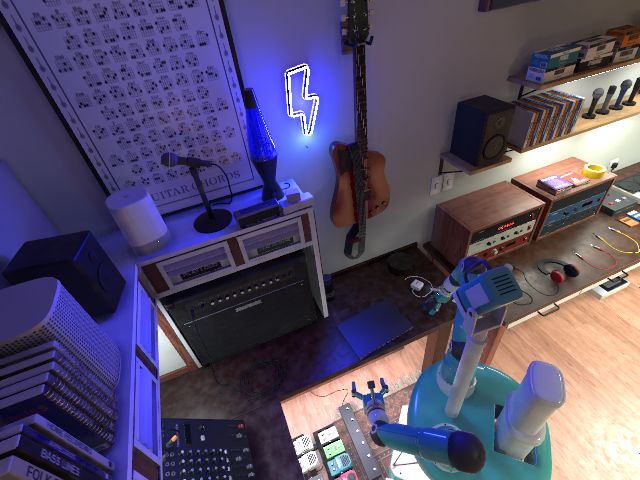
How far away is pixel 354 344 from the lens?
5.524ft

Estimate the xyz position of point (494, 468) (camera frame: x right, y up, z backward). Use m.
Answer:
(0.625, -0.819, -1.203)

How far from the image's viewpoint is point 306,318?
175.4 cm

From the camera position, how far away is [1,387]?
607 mm

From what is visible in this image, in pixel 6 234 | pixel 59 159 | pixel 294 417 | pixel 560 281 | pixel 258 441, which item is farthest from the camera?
pixel 294 417

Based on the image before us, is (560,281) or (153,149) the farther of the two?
(560,281)

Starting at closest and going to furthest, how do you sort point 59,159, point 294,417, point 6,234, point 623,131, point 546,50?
1. point 6,234
2. point 59,159
3. point 546,50
4. point 294,417
5. point 623,131

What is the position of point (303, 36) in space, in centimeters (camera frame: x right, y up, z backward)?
(-6.1, 74.8, -123.4)

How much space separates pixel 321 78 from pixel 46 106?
3.106 ft

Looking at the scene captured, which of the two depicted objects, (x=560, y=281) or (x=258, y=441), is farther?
(x=560, y=281)

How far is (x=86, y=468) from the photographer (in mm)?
630

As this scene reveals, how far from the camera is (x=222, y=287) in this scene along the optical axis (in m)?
1.42

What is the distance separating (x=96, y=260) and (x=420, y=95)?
1.47 m

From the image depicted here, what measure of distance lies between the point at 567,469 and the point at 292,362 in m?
1.61

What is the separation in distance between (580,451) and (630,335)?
39.59 inches

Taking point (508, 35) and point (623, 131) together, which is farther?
point (623, 131)

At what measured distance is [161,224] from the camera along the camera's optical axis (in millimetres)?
1228

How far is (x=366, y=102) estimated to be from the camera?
4.475 ft

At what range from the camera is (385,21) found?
1.31m

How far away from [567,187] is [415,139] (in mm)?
998

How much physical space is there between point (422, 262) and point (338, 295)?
1.886ft

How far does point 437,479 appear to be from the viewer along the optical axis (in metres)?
1.21

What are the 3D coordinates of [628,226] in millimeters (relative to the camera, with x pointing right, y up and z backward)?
(1960, 86, -2132)
